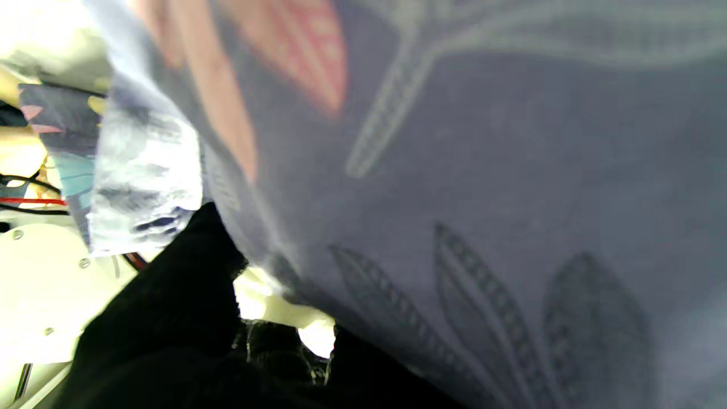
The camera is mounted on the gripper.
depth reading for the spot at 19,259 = 0.18 m
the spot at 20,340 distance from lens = 0.18 m
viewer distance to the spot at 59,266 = 0.18 m
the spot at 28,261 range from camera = 0.18 m
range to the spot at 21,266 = 0.18 m
